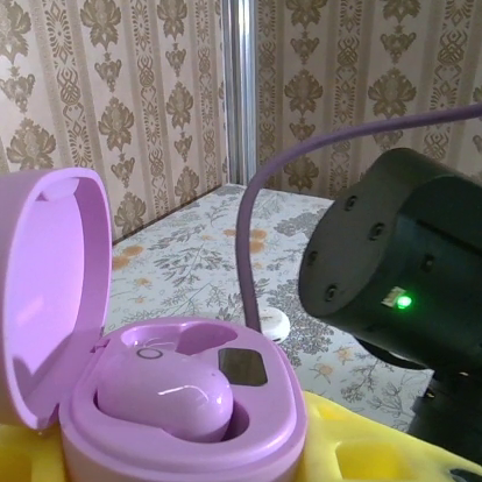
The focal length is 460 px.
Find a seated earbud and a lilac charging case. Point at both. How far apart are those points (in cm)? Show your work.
Seated earbud: at (170, 390), depth ≈ 6.4 cm
Lilac charging case: at (33, 250), depth ≈ 8.2 cm
Difference across the image ≈ 3.2 cm
Depth difference = 8.2 − 6.4 = 1.8 cm
Straight-line distance = √(difference across the image² + depth difference²) = √(3.2² + 1.8²) = 3.7 cm
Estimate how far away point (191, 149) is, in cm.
77.7
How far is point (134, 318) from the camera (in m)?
0.486
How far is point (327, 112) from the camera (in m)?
0.744
